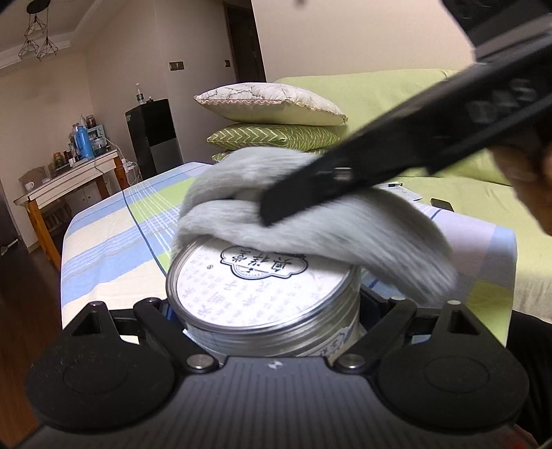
(1) Which is at less depth: point (368, 46) or point (180, 261)? Tell me briefly.
Solution: Point (180, 261), I think.
(2) Point (122, 294) and point (368, 46): distance? Tell me briefly.
Solution: Close to 135.9 centimetres.
(3) Estimate the camera's range to point (240, 65). Answer in a sentence.
Solution: That's 259.2 centimetres.
(4) How far is point (122, 294) from me, looking through this camera? Tell me briefly.
Solution: 23.5 centimetres from the camera.
(5) closest to cam between point (392, 321) and point (391, 59)? Answer in a sentence.
Solution: Point (392, 321) is the nearer one.
(6) Depth estimate for point (461, 46), please. Tell me briefly.
Solution: About 69.4 centimetres.
